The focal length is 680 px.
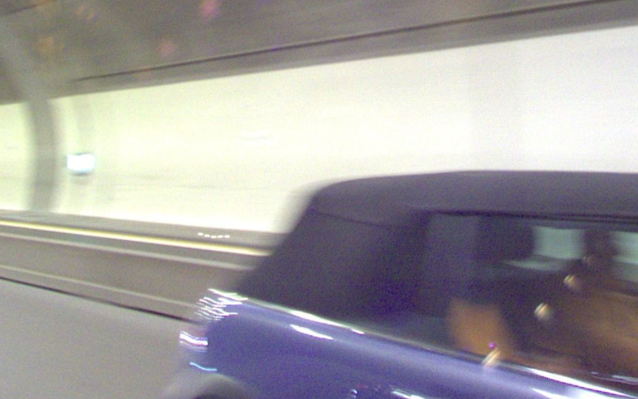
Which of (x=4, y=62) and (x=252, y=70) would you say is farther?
(x=4, y=62)

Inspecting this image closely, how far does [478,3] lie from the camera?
962 cm

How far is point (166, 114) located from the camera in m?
14.7

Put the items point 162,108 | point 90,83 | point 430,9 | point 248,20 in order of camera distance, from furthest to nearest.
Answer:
point 90,83 → point 162,108 → point 248,20 → point 430,9

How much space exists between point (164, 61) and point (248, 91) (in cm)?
238

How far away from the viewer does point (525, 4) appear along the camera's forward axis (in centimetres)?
928

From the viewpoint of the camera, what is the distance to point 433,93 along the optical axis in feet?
34.7

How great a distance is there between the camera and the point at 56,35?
51.6 ft

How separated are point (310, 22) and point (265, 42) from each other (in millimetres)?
1205

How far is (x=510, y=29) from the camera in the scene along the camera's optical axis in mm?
9490

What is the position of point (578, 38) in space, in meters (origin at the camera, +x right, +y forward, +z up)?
(3.43, 9.02, 2.07)

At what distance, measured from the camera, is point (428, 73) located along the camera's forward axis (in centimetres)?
1054

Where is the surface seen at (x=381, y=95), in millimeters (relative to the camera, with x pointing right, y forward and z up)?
(1022, 11171, 1667)

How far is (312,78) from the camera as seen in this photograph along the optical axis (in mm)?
11951

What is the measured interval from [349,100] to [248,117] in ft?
8.04

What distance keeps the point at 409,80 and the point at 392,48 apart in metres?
0.56

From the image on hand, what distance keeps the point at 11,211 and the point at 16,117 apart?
2.59 m

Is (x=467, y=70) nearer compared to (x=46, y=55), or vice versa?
(x=467, y=70)

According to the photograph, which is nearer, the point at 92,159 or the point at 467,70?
the point at 467,70

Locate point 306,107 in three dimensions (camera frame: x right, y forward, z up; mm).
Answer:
(-228, 12215, 1616)

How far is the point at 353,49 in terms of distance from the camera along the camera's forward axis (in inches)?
441

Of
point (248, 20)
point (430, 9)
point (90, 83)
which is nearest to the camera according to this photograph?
point (430, 9)

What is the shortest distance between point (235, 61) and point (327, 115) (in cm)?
229
